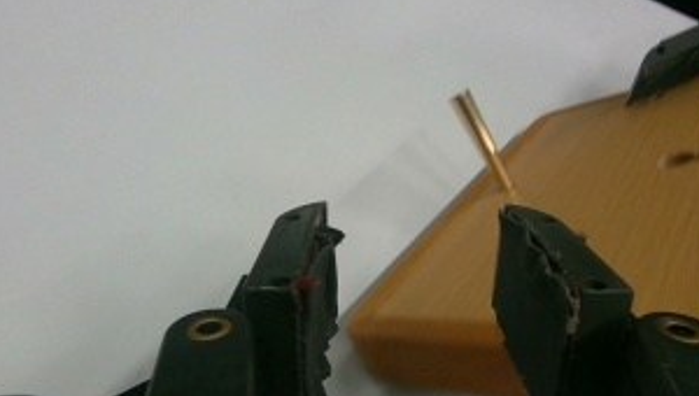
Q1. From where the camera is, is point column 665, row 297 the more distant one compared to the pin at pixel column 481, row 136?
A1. no

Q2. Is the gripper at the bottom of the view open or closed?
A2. It is open.

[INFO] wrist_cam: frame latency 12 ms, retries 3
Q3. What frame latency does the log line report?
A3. 12 ms

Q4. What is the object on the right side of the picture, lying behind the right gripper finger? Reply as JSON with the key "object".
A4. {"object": "wooden board"}

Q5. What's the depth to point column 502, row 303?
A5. 0.097 meters

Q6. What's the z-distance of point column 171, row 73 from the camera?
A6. 0.239 meters

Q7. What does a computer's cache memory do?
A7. It keeps frequently used data close to the processor so it can be accessed faster.

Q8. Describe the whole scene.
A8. Two dark, worn gripper fingers reach in from the bottom of the view toward a light brown wooden board with a hole in it. A thin, shiny brass-colored pin stands at a tilt near the board's edge. The board rests on a plain white surface, and part of another dark object is visible at the upper right.

